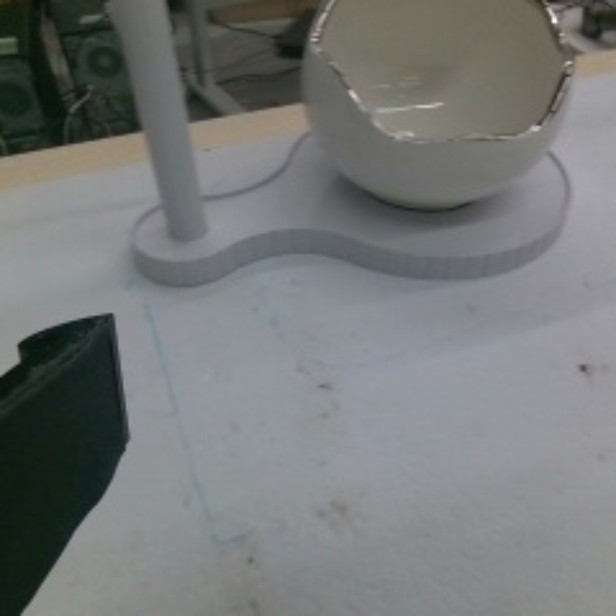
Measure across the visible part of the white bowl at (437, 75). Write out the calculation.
Physical size ≈ 12.1 cm
Edges: (306, 105), (563, 105)
Size in the image = 563 − 306 = 257 px
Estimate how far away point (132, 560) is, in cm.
18.5
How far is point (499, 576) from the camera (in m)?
0.183
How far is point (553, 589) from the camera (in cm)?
18.1
